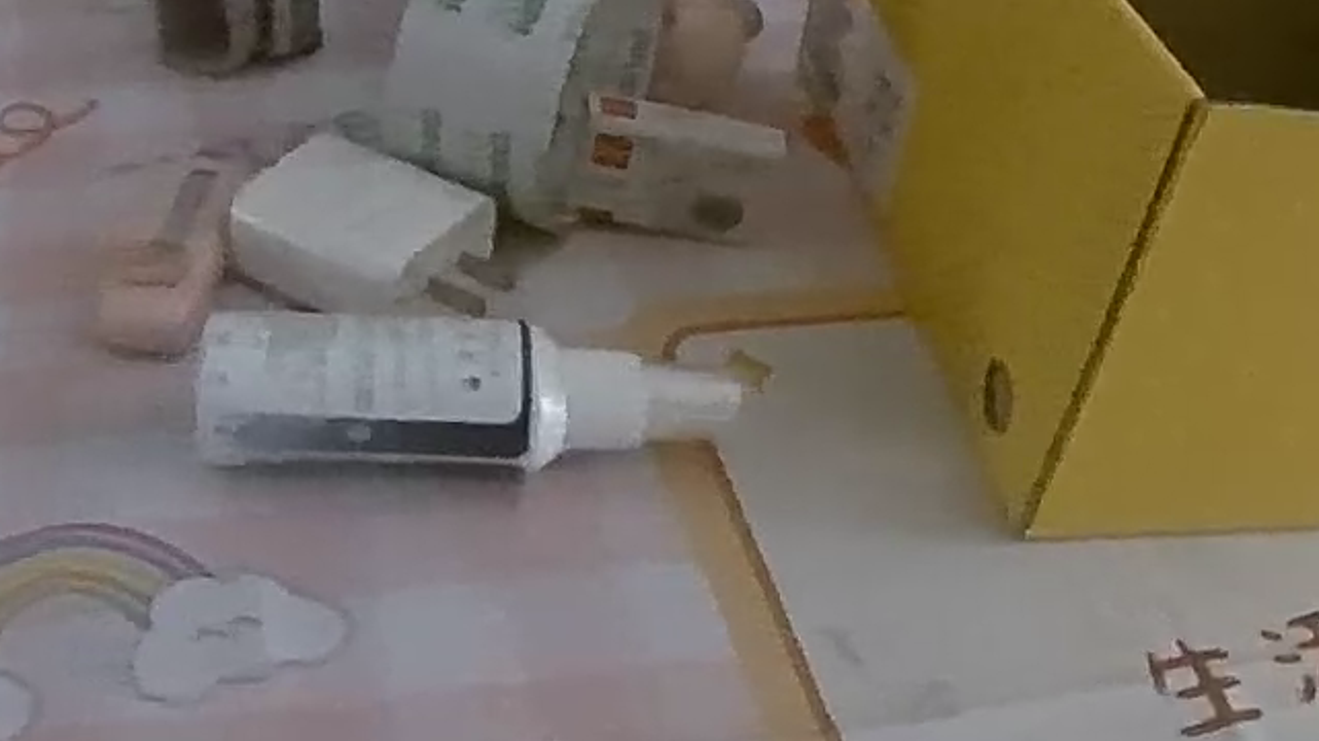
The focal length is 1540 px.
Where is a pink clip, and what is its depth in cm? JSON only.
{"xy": [167, 266], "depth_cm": 35.3}
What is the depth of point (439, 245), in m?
0.358
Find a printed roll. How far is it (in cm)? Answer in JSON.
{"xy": [517, 50], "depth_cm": 35.0}
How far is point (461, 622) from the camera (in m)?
0.304
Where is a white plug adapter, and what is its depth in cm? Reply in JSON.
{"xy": [352, 225], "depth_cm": 35.8}
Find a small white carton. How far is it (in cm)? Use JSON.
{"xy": [671, 173], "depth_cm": 39.2}
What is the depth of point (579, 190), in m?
0.393
